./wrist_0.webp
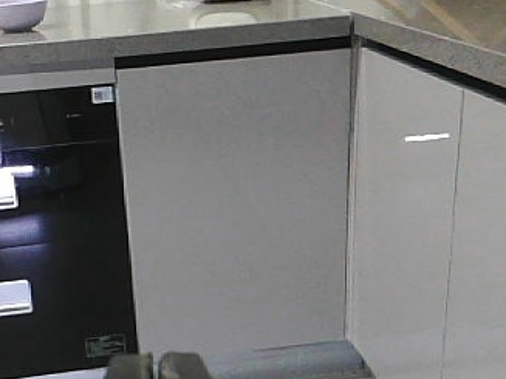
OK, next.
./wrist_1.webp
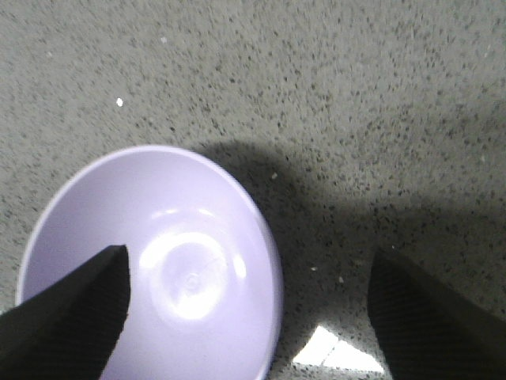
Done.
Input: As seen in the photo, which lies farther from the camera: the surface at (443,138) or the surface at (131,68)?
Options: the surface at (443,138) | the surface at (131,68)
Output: the surface at (131,68)
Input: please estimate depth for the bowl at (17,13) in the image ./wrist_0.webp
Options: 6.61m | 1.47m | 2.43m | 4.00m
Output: 1.47m
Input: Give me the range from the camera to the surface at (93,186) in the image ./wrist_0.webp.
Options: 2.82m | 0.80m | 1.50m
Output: 1.50m
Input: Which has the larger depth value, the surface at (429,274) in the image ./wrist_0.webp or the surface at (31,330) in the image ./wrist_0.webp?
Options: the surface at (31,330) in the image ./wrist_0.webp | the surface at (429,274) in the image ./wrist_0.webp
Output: the surface at (31,330) in the image ./wrist_0.webp
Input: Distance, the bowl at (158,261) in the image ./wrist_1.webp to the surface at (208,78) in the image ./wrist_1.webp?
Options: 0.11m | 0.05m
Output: 0.11m
